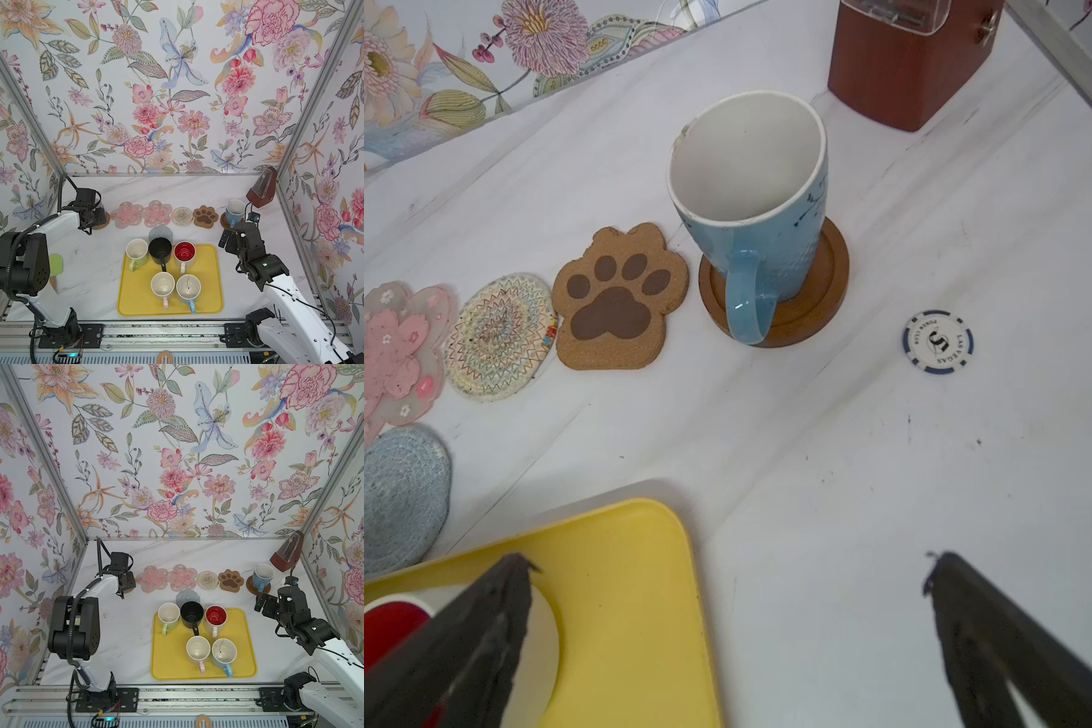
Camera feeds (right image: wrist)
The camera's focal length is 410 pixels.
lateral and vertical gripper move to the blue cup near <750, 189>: Right by 0.8 inches; up by 2.1 inches.
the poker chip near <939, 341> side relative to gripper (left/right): Right.
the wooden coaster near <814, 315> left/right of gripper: Right.
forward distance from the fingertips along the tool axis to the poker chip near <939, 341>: 6.6 inches.
